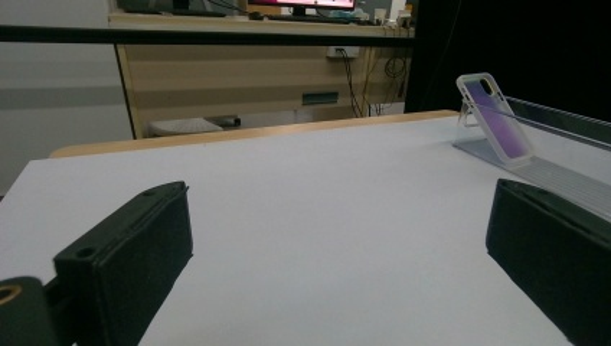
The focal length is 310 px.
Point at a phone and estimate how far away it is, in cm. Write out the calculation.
Pixel: (477, 87)
Opposite edges: (470, 73), (521, 162)
Span in the image = sqrt((521 - 470)^2 + (162 - 73)^2) = 103 px
Actual span ≈ 15.5 cm
Depth = focal length * actual span / span in the image = 310 * 15.5 / 103 = 46.7 cm
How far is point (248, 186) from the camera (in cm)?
34.4
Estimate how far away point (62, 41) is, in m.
0.862
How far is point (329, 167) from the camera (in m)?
0.396
